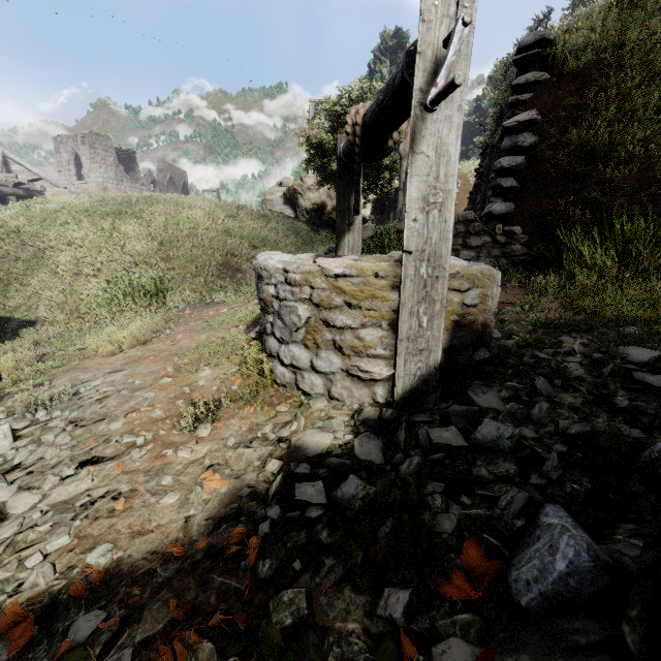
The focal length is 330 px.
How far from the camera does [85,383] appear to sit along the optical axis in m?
3.33

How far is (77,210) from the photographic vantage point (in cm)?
903

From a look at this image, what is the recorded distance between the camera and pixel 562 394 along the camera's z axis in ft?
6.40

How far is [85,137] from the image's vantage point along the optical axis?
31547 millimetres

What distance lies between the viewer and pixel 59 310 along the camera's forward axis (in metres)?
7.38

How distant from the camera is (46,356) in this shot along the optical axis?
15.7 ft

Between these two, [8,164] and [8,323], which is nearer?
[8,323]

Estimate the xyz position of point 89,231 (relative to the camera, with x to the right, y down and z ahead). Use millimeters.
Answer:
(-5923, -2422, 8117)

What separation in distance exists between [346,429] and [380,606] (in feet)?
3.03

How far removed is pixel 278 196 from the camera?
28781 millimetres

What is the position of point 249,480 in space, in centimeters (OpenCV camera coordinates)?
(-41, 76, 168)

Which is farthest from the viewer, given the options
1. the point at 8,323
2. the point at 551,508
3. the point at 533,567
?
the point at 8,323

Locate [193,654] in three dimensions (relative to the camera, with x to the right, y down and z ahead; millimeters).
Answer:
(-430, 1018, 1039)

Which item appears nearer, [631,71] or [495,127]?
[631,71]

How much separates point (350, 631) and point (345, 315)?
55.8 inches

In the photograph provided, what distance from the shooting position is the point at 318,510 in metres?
1.44

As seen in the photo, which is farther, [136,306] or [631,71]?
[136,306]

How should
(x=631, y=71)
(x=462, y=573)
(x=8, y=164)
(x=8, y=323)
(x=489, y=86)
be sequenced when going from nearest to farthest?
(x=462, y=573), (x=631, y=71), (x=8, y=323), (x=8, y=164), (x=489, y=86)

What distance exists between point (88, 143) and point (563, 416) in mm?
42671

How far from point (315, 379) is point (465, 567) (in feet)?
4.34

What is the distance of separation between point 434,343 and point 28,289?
33.4 ft

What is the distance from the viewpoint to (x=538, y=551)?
104 cm

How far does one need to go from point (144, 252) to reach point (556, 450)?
856 cm
